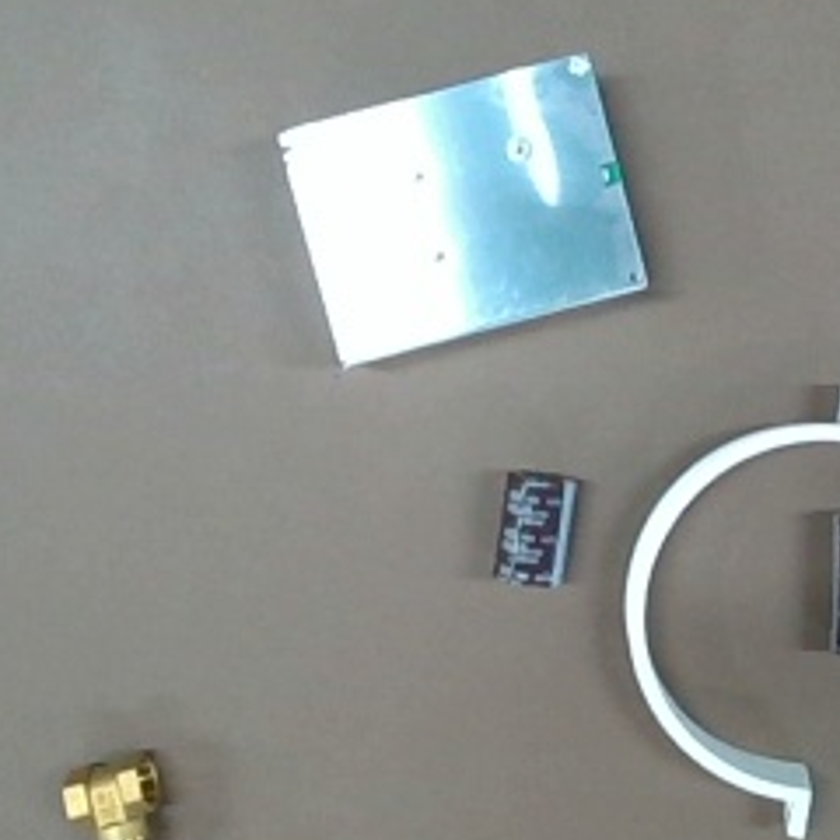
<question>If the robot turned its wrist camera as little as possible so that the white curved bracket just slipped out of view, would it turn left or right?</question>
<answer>left</answer>
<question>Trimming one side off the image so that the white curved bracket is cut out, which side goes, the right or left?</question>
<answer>right</answer>
